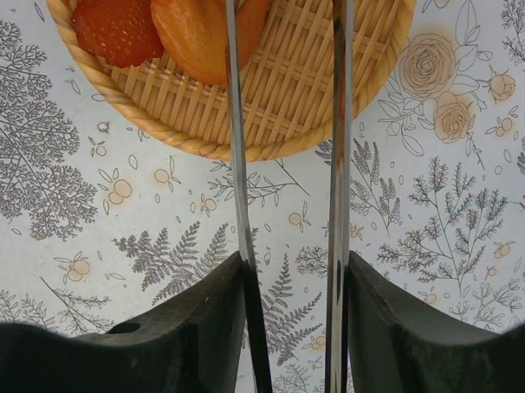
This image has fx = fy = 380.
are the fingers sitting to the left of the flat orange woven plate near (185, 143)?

no

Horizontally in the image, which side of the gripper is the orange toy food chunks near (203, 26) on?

left

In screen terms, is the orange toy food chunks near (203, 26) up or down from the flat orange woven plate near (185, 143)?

up

